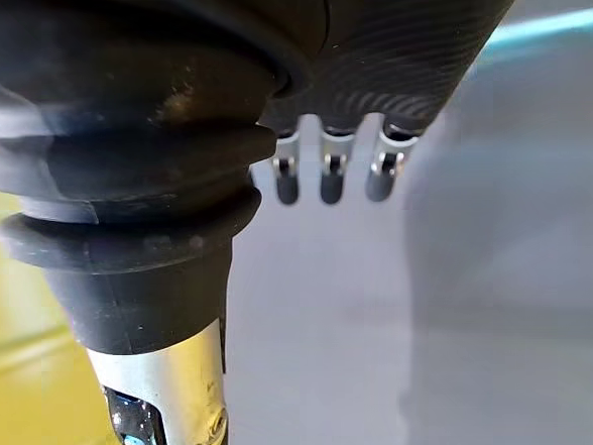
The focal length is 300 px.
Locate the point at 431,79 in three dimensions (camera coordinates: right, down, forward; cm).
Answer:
(3.2, -3.4, 7.5)

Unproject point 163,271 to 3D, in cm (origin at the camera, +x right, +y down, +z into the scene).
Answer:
(-2.7, 1.0, 6.1)

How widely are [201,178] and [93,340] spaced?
0.144 feet

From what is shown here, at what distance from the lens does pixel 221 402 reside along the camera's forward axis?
8.3 centimetres

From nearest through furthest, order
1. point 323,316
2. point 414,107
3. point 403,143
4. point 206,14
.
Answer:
1. point 206,14
2. point 414,107
3. point 403,143
4. point 323,316

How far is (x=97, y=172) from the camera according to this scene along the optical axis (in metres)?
0.05

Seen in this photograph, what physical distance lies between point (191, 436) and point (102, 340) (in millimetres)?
37

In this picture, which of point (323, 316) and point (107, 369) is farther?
point (323, 316)

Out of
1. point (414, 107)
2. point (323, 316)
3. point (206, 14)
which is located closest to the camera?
point (206, 14)

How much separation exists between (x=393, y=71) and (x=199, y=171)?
0.05 metres

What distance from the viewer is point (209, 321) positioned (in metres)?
0.07

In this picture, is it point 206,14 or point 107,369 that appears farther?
point 107,369

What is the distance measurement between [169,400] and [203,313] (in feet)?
0.08

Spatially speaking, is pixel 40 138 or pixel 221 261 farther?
pixel 221 261

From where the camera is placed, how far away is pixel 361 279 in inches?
15.33

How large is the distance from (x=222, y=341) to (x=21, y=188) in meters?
0.06

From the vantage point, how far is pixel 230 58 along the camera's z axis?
0.162ft

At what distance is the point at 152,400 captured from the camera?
0.07m

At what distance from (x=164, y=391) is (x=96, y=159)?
0.184 ft

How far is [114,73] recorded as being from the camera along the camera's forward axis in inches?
1.60

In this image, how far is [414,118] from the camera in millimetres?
96

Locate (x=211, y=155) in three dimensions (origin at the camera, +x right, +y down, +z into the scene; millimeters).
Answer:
(-15, -11, 53)

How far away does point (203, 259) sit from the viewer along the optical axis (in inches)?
2.56
